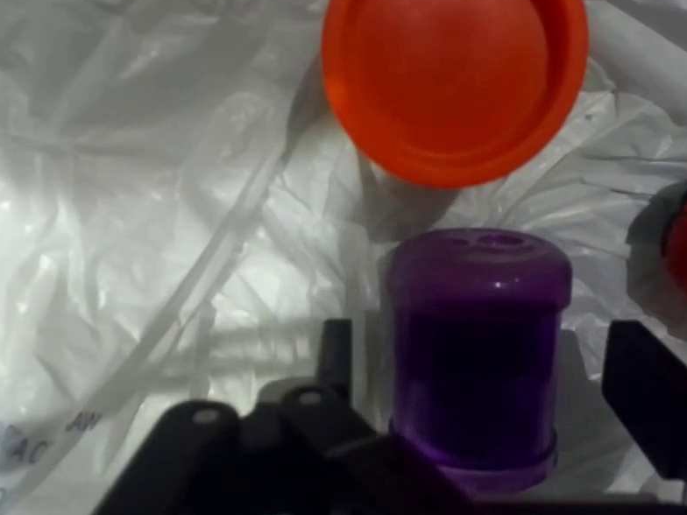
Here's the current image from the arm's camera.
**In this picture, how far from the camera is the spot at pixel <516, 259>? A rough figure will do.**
15 cm

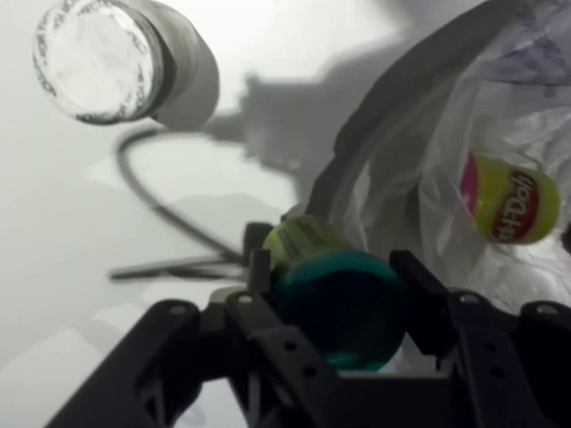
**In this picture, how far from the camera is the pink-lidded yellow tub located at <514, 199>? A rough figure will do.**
21 cm

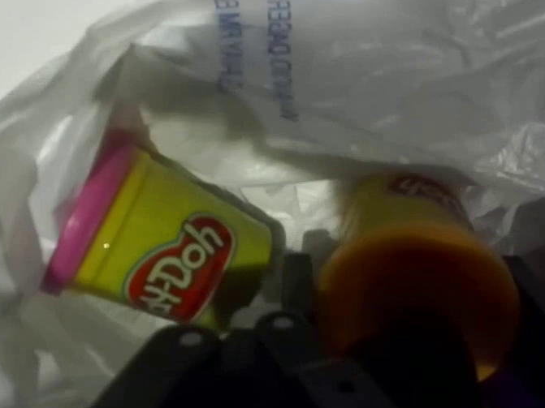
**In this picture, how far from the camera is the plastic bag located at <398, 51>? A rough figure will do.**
15 cm

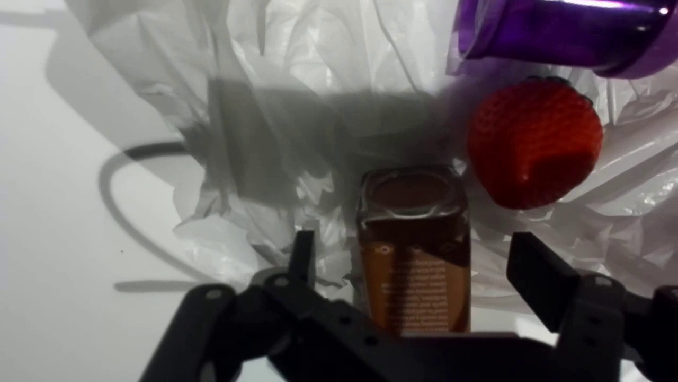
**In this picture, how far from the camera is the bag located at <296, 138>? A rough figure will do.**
17 cm

